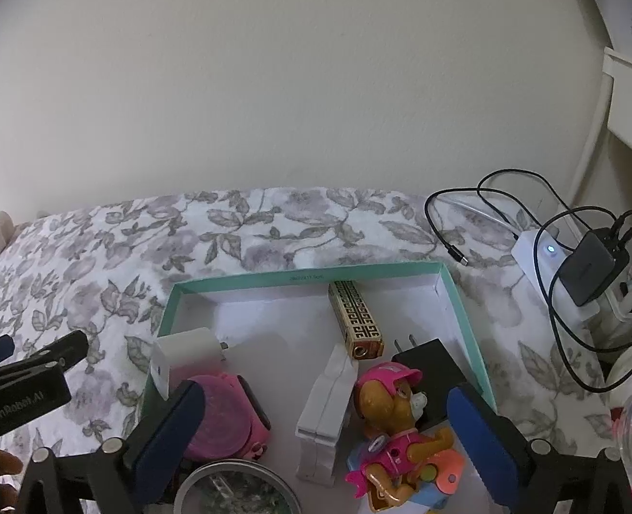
So is the white charger at (184, 351) further from the camera than 300 mm, would you say? Write 1 for yes and 0 for no.
=> 0
Give the depth of the gold patterned case at (357, 318) relative to the camera. A rough figure will do.
=> 191 mm
the spot at (457, 80) or the teal-rimmed box at (309, 276) nearer to camera
=> the teal-rimmed box at (309, 276)
Checking: how far is the black plug at (429, 356) from my camera right now? A rough figure will do.
=> 175 mm
Out of the white power strip at (540, 250) and the pink toy dog at (395, 429), which is closer in?
=> the pink toy dog
camera-to-spot at (558, 207) minus camera-to-spot at (134, 445)? A rough figure will do.
=> 287 mm
Report the depth value at the spot at (328, 107). A rough figure will do.
=> 342 mm
what is distance of the spot at (524, 270) to the camera
A rough figure will do.
=> 257 mm
